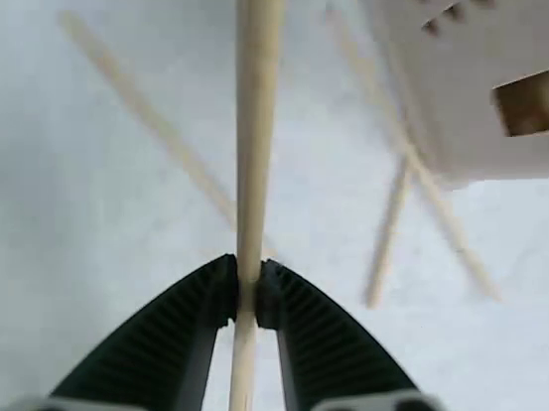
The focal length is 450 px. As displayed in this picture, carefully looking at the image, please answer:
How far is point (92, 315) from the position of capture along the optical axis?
0.723 feet

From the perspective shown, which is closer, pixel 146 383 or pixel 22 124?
pixel 146 383

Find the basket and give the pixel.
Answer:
(471, 76)

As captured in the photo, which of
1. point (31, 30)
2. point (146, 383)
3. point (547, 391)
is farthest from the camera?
point (547, 391)

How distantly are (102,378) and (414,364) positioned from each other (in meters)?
0.217

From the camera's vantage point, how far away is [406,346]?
0.849ft

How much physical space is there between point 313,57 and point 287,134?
4.2 centimetres

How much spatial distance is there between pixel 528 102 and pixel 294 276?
12.1 centimetres

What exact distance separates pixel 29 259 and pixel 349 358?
0.584ft

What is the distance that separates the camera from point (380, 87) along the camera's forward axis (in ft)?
0.807

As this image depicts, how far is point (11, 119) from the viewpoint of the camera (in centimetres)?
20.8

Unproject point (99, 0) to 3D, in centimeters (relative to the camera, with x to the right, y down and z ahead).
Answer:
(-8.2, -9.6, 21.2)

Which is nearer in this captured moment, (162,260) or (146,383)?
(146,383)

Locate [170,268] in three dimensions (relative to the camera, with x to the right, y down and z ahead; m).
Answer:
(-0.053, 0.032, 0.228)

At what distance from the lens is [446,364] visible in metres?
0.265

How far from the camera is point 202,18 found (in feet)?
0.731

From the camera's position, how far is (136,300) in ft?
0.737

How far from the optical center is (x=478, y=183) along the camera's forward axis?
0.263 metres
